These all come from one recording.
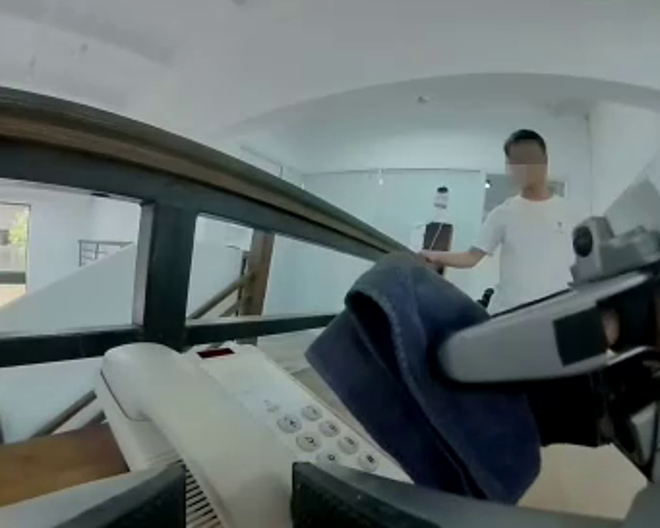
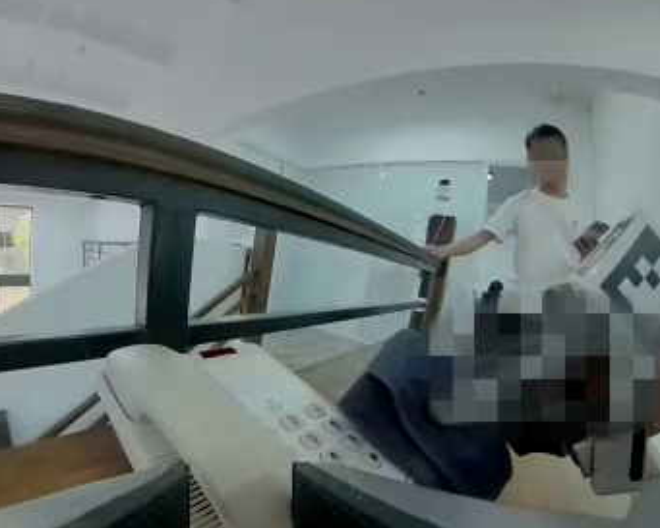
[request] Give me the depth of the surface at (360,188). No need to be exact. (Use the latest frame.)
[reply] Roughly 5.1 meters
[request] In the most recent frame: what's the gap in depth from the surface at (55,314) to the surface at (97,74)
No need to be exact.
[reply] Roughly 2.7 meters
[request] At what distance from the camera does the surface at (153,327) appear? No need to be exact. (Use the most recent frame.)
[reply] Roughly 0.3 meters
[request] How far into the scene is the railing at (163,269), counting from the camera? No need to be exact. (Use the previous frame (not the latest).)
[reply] Roughly 0.3 meters
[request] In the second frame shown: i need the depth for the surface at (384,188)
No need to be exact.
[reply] Roughly 4.9 meters
